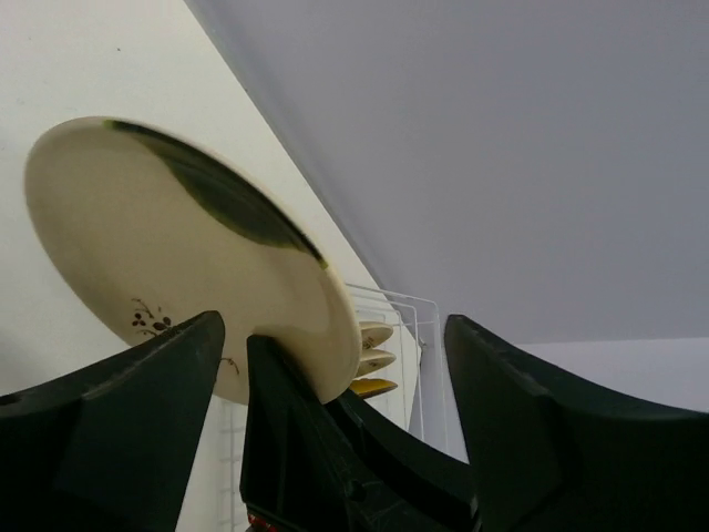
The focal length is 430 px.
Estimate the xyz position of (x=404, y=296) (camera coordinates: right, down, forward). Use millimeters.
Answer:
(108, 46, 853)

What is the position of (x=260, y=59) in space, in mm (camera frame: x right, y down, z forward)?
(-116, -278, 560)

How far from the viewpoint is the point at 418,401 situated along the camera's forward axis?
3.080 ft

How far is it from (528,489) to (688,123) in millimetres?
566

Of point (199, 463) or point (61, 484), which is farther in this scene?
point (199, 463)

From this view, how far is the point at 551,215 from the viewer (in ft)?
2.062

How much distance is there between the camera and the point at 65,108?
14.06 inches

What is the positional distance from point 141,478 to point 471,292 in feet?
2.523

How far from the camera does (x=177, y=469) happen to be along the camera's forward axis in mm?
113

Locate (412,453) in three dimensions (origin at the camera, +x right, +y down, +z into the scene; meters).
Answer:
(0.028, 0.082, 0.195)

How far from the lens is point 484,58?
0.486 metres

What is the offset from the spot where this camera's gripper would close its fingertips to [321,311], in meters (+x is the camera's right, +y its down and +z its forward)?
(-0.005, -0.002, 0.016)

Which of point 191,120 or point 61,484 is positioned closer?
point 61,484

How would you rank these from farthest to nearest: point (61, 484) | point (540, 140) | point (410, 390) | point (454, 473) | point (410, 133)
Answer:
point (410, 390) > point (410, 133) > point (540, 140) > point (454, 473) > point (61, 484)

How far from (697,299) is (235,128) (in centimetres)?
74.4

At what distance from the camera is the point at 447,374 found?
3.166 ft

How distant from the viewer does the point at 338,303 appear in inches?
6.22

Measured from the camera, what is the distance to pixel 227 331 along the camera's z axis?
20.3cm

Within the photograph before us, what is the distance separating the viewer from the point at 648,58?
44.2 centimetres

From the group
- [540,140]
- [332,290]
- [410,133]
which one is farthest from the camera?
[410,133]

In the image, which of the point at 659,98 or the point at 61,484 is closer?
the point at 61,484

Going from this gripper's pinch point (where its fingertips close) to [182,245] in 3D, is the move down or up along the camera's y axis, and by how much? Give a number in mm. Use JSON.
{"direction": "up", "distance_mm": 28}

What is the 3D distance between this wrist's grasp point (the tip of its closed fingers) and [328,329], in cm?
2.1

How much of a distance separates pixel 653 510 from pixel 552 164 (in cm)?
58.5

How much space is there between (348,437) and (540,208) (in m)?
0.536

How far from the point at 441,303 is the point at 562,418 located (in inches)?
31.85

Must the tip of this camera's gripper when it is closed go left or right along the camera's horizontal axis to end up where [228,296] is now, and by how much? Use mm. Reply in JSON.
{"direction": "left", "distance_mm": 47}
